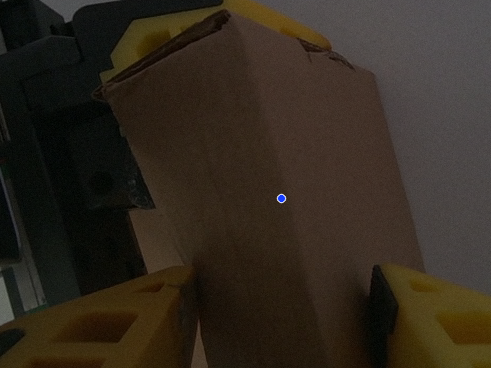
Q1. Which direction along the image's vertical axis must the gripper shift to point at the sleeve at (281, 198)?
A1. up

